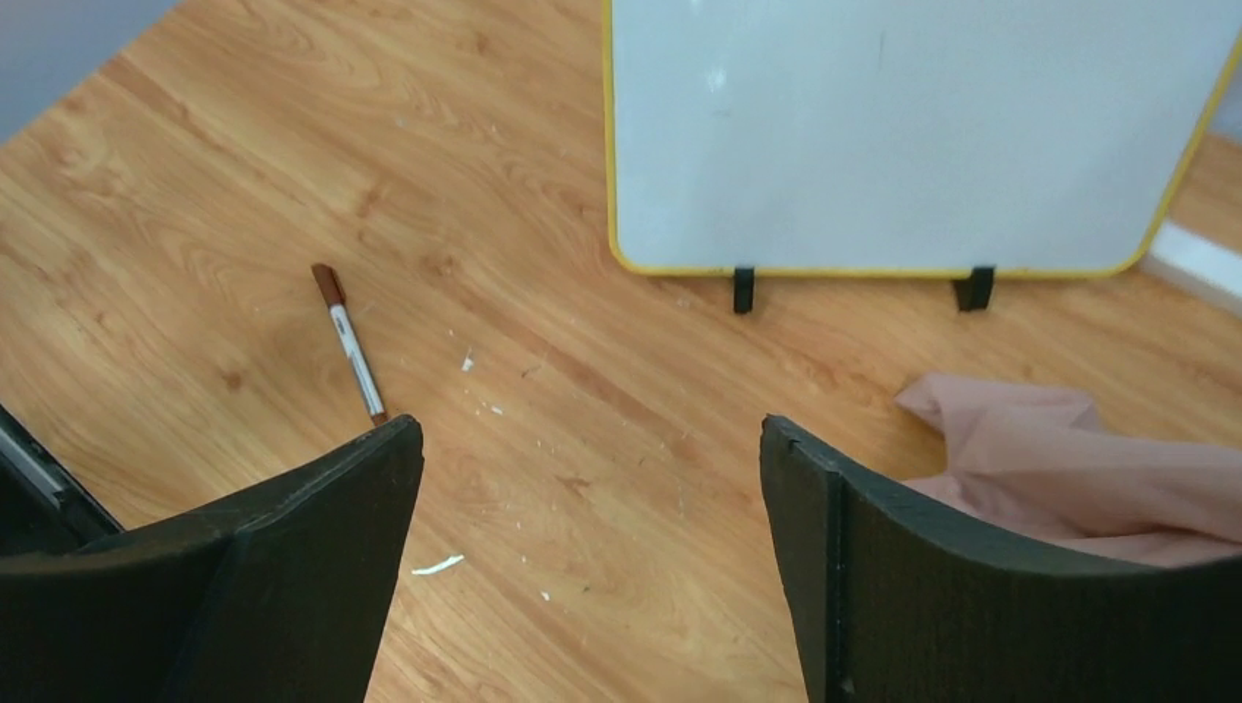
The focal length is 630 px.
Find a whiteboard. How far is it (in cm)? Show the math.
Position in the image: (856, 138)
Edge pixels: (610, 138), (1192, 138)
Size in pixels = 1192 − 610 = 582 px
True size ≈ 34.1 cm
Depth = focal length × true size ÷ size in pixels = 630 × 34.1 ÷ 582 = 36.9 cm
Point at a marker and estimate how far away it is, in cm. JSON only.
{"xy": [325, 277], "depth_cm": 47.1}
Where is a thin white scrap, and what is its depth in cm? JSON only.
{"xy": [454, 560], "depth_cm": 40.0}
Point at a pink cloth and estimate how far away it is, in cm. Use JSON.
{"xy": [1127, 498], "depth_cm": 20.3}
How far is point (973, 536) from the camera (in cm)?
7.9
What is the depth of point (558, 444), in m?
0.423
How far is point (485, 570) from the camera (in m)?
0.396
